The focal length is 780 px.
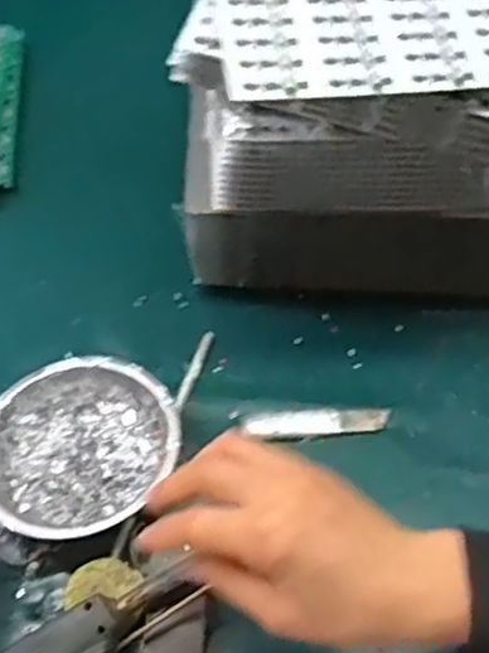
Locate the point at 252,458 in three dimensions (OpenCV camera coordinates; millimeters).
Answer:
(4, 63, 368)

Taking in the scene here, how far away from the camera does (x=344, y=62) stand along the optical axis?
448 mm

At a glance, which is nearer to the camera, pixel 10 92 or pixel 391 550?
pixel 391 550

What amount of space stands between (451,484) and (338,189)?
0.707 ft

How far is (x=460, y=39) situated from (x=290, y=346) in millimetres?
239

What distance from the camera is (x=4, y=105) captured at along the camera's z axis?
0.715m

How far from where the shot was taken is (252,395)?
0.567m

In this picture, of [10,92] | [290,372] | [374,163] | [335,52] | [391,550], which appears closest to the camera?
[391,550]

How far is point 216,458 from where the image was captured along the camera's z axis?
0.371 metres

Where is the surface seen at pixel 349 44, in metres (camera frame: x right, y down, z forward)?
(0.060, -0.156, 0.455)

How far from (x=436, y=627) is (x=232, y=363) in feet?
0.973

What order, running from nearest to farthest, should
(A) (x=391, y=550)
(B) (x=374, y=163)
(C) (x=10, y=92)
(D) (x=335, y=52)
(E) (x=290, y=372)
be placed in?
(A) (x=391, y=550) → (D) (x=335, y=52) → (B) (x=374, y=163) → (E) (x=290, y=372) → (C) (x=10, y=92)

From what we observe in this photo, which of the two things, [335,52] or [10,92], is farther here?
[10,92]

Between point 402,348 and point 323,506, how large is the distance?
26.8 centimetres

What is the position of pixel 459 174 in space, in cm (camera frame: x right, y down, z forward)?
(13.7, -9.5, 50.0)

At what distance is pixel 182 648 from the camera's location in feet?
1.465

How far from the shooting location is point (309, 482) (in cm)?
35.3

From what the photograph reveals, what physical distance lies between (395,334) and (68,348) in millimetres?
245

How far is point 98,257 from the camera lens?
64.3 centimetres

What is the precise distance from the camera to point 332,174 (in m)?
0.517

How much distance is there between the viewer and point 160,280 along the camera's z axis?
62.6 cm

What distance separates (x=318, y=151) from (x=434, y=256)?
0.467 ft

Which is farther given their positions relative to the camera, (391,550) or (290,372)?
(290,372)
